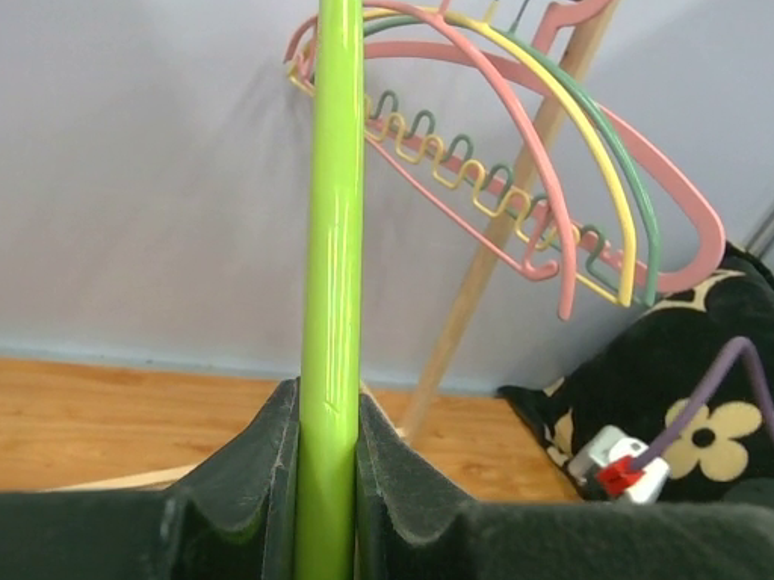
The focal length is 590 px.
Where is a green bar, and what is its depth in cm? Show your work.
Location: (333, 280)
Opposite edges: (304, 323), (360, 326)
Apparent span = √((360 - 304)² + (326 - 323)²) = 56 px
Actual span ≈ 1.1 cm
Depth = focal length · actual span / apparent span = 590 · 1.1 / 56 = 11.6 cm
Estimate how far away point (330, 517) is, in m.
0.10
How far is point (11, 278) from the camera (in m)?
0.71
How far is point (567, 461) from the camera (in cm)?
85.4
